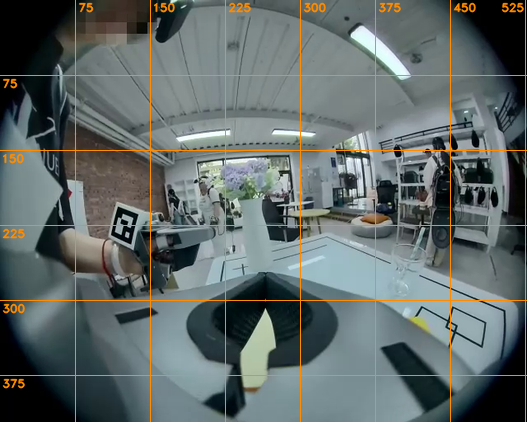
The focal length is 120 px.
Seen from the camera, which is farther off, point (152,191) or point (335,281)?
Point (152,191).
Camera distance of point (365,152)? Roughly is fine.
About 4.7 metres.
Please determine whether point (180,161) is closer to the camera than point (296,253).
No.
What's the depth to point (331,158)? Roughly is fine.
About 4.6 metres.
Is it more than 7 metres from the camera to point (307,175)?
No.
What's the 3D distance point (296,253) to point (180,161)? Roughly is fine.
About 4.8 metres.
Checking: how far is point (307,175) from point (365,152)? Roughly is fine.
About 3.6 metres.
